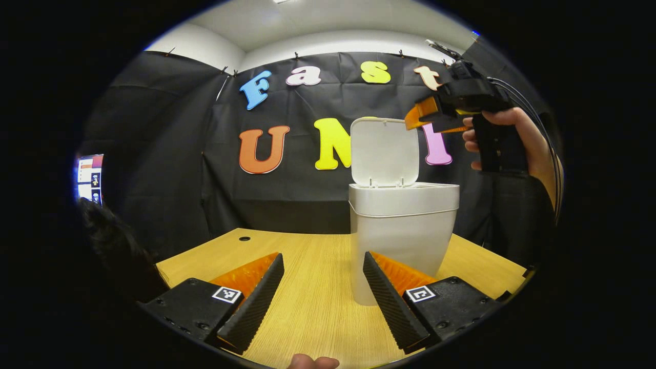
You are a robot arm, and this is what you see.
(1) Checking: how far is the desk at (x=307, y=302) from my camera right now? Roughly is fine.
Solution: 27cm
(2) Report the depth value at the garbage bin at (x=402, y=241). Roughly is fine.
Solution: 21cm
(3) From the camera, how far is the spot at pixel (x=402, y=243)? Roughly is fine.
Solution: 21cm
